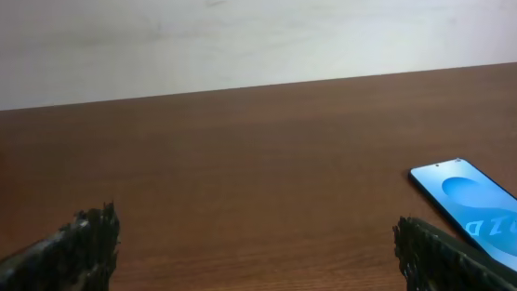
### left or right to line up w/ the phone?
right

